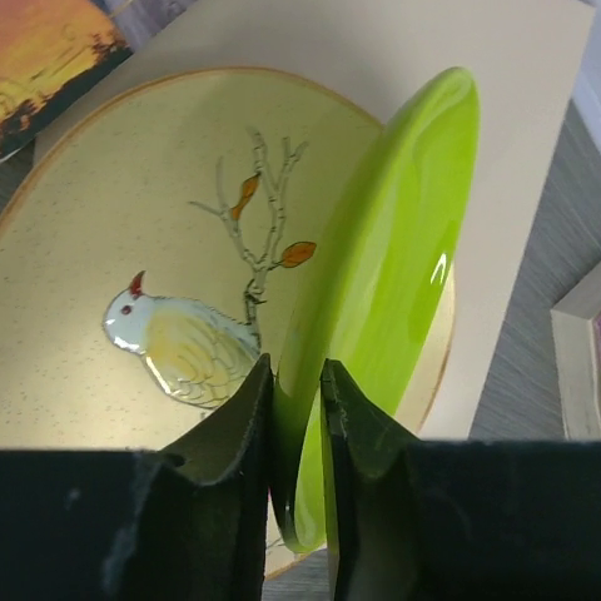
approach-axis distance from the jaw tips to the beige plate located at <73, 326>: 1 centimeter
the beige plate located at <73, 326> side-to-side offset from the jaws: left: 7 centimeters
